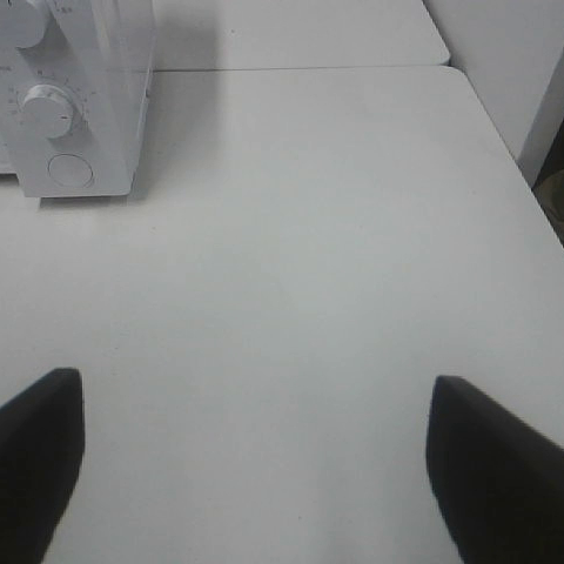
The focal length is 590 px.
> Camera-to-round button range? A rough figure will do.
496 mm.
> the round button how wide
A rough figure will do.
35 mm.
